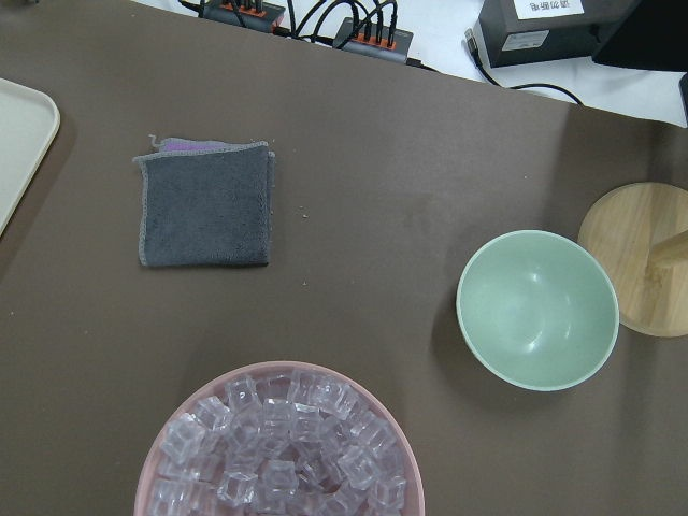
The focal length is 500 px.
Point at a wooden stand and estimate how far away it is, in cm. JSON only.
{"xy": [634, 230], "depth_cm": 47.7}
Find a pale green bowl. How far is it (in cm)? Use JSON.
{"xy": [535, 300], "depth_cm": 46.0}
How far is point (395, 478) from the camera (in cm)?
35.5
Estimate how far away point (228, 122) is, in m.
0.516
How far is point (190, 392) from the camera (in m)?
0.453
